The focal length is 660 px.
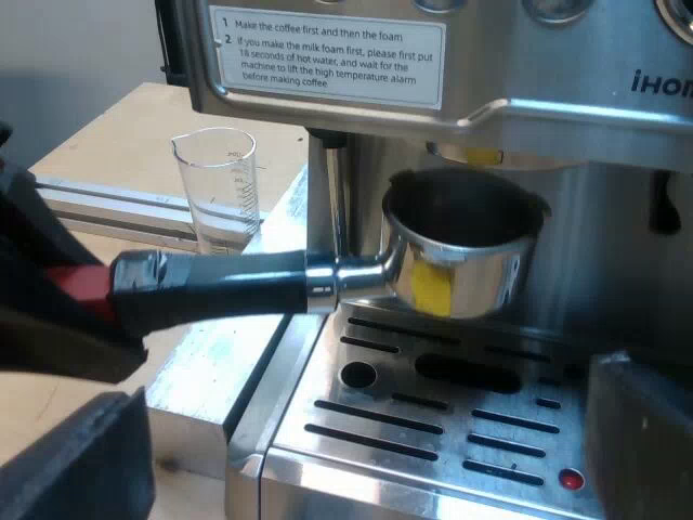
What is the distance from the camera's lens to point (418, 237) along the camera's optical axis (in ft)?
0.765

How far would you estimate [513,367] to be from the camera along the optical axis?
1.174ft

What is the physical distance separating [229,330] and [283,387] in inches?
2.31

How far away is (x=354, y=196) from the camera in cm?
35.7

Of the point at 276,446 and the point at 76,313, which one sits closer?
the point at 76,313

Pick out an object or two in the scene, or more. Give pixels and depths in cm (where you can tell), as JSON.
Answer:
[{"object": "holder", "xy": [459, 265], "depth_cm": 23.3}, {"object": "espresso machine", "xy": [585, 141], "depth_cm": 19.1}, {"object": "drip tray", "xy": [433, 434], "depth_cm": 32.3}, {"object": "measuring glass", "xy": [217, 184]}]

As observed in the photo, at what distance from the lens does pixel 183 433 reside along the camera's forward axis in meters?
0.352

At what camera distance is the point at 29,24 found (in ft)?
4.422

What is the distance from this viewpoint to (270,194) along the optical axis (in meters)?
0.591

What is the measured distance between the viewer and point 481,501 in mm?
298

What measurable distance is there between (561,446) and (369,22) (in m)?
0.224

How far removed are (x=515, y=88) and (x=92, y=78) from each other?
54.42 inches

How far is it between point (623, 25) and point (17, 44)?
4.873 ft

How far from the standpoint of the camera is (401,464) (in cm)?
31.1

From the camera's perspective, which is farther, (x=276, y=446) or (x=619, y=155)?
(x=276, y=446)

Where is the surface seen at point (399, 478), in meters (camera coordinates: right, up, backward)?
(0.020, -0.095, -0.306)

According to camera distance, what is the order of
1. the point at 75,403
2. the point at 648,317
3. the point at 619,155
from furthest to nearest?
the point at 75,403 > the point at 648,317 > the point at 619,155

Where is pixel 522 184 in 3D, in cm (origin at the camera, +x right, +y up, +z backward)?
(8.2, 4.3, -32.7)
